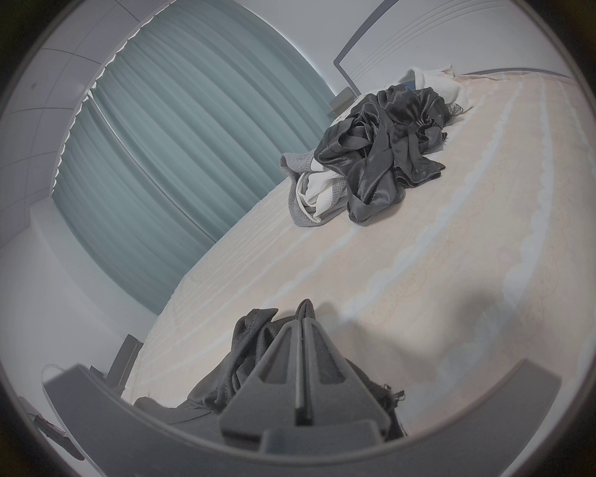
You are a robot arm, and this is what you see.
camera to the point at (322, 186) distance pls I'd estimate 209 millimeters.
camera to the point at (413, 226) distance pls I'd estimate 126 millimeters.
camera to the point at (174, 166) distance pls I'd estimate 1110 millimeters.
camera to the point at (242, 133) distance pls I'd estimate 1127 millimeters.
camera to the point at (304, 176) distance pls I'd estimate 246 millimeters.
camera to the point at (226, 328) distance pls I'd estimate 208 millimeters.
